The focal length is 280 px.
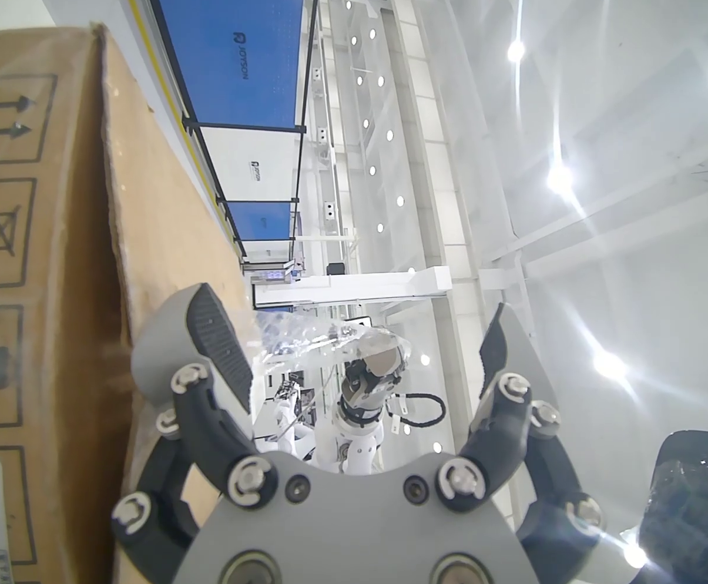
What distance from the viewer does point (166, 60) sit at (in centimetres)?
204.4

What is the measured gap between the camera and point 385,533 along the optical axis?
5.9cm

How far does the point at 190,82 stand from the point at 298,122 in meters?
0.991

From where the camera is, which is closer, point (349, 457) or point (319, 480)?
point (319, 480)

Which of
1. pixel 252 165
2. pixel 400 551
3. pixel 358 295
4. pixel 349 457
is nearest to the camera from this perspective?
pixel 400 551

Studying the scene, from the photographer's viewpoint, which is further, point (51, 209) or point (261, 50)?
point (261, 50)

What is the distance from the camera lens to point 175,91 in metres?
2.280

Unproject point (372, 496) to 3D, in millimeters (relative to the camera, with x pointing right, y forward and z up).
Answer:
(4, 65, -48)

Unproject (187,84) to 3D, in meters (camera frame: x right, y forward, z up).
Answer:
(-1.376, 2.214, 1.705)

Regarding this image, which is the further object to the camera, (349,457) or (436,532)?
(349,457)

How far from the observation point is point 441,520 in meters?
0.061

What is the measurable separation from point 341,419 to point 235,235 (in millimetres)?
5231

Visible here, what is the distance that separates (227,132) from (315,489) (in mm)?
3412

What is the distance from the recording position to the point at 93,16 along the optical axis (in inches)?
46.90

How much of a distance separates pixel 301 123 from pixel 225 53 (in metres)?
0.894

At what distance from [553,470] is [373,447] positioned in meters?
0.420

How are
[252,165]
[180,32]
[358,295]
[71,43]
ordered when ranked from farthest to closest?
[358,295]
[252,165]
[180,32]
[71,43]

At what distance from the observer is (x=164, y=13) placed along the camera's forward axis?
1689 millimetres

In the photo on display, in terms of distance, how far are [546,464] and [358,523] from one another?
0.049m

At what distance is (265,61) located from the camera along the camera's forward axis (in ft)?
6.963

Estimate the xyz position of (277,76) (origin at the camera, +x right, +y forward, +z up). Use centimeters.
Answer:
(-63.6, 225.5, 178.6)

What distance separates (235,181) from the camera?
11.579ft

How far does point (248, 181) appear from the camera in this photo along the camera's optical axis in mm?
3586
